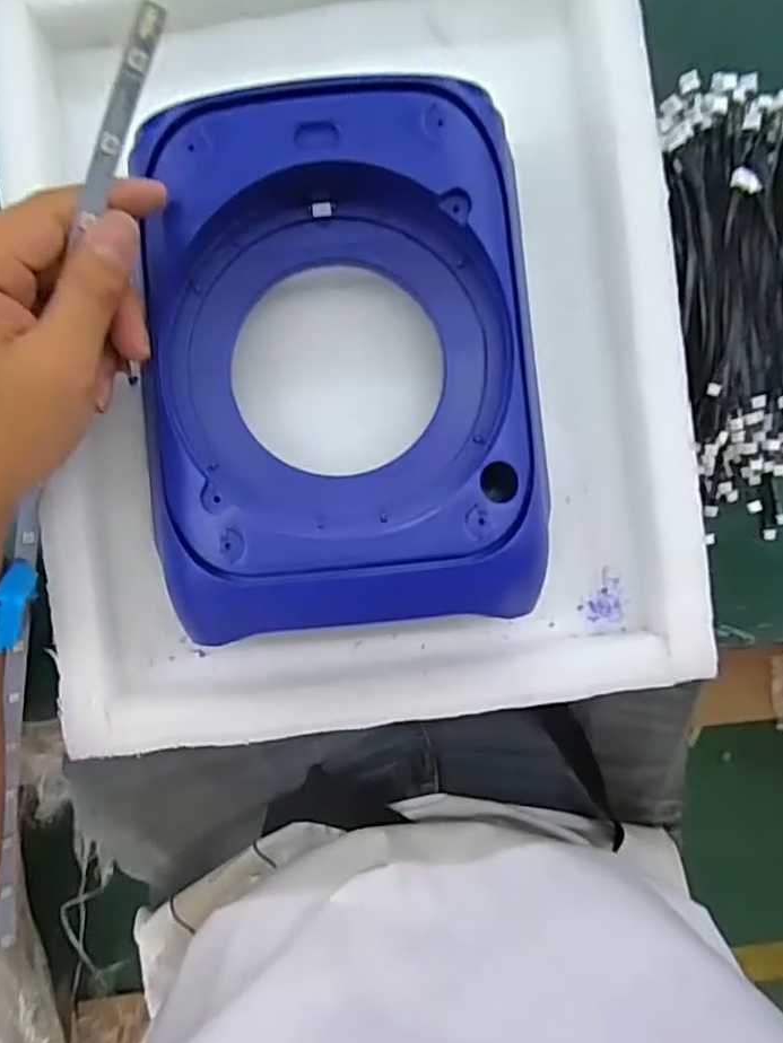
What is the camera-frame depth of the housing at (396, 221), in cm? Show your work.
Opposite edges: (336, 81), (336, 628)
Actual span across the view: about 23.9 cm
Span in the image = 628 - 81 = 547 px
Focal length: about 670 px
Distance from the camera = focal length * actual span / span in the image = 670 * 23.9 / 547 = 29.3 cm
